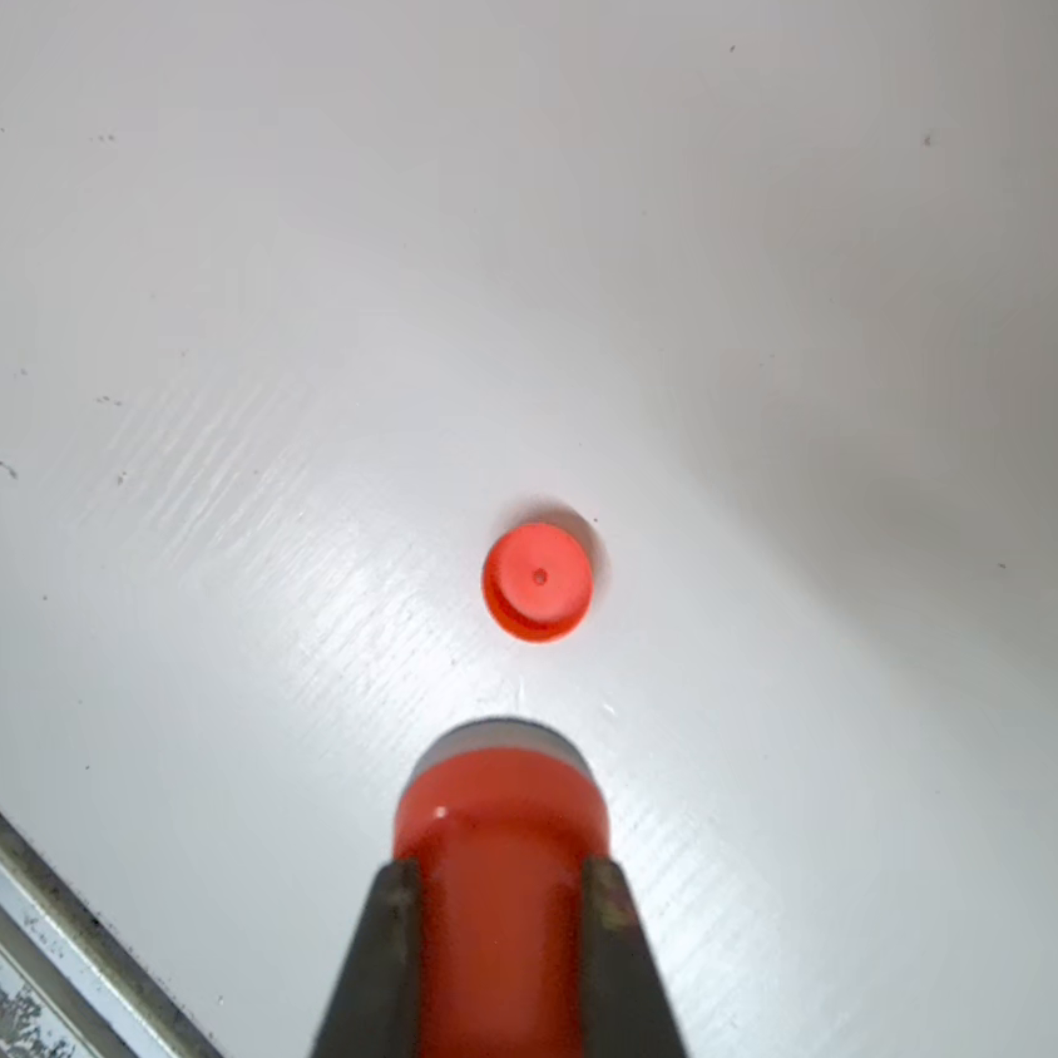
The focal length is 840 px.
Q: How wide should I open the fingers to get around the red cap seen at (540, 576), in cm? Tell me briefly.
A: The estimated width of the red cap seen at (540, 576) is 2.7 cm.
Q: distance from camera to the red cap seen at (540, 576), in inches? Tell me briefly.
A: In camera coordinates, the red cap seen at (540, 576) has a depth of 8.2 in.
